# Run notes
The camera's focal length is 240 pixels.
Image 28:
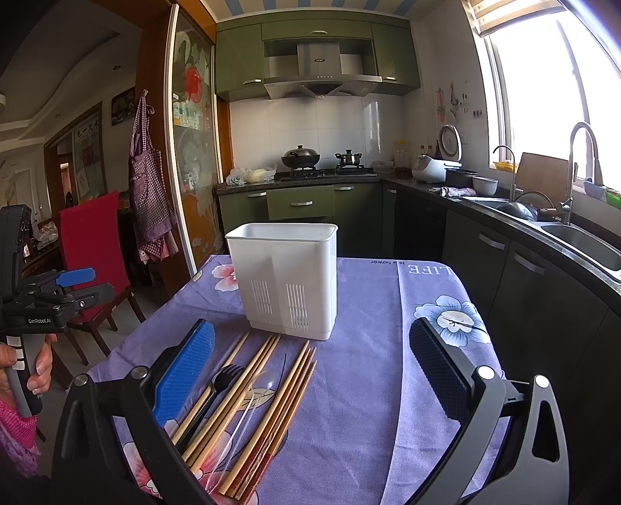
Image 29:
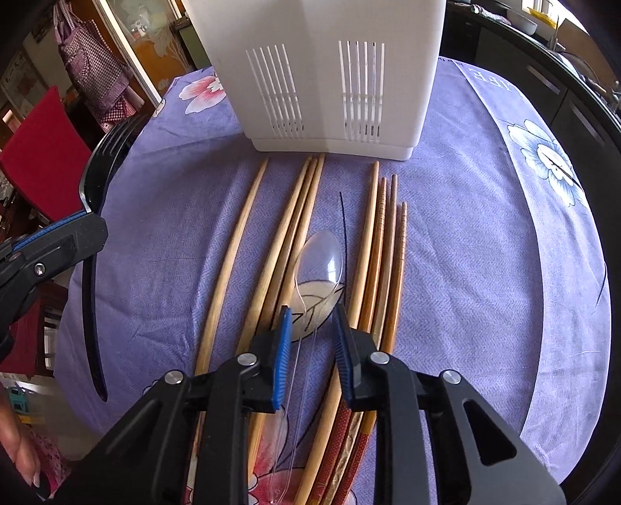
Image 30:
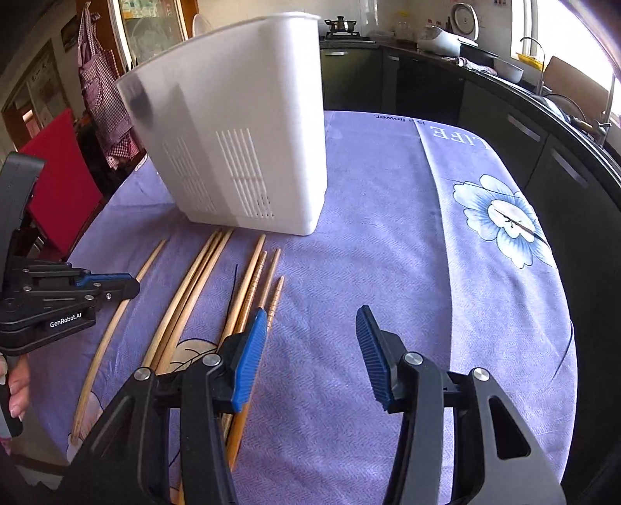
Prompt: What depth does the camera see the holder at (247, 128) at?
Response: The camera is 0.12 metres from the holder at (247, 128).

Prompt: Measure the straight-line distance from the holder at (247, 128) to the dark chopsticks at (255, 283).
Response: The distance is about 0.10 metres.

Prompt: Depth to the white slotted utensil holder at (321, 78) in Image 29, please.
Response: Roughly 0.11 metres from the viewpoint.

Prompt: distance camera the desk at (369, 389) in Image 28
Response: Looks like 0.25 metres.

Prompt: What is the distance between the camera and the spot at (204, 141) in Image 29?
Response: Roughly 0.21 metres.

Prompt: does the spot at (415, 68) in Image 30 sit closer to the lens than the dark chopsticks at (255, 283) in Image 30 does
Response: no

